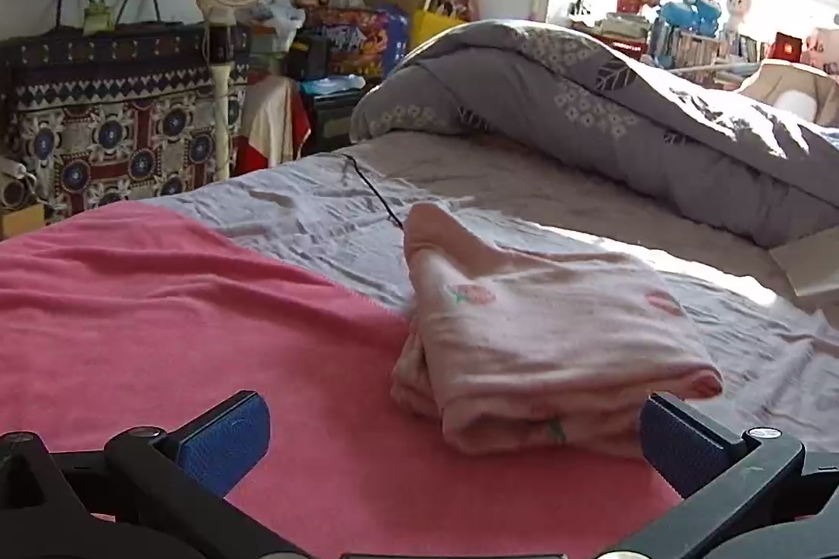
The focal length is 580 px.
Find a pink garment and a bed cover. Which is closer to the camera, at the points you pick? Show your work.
Pink garment: pixel (523, 350), depth ≈ 35.7 cm
Bed cover: pixel (838, 374), depth ≈ 50.1 cm
Compare the depths: 35.7 < 50.1
Closer: pink garment
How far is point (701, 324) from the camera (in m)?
0.562
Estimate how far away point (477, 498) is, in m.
0.311
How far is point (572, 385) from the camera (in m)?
0.337
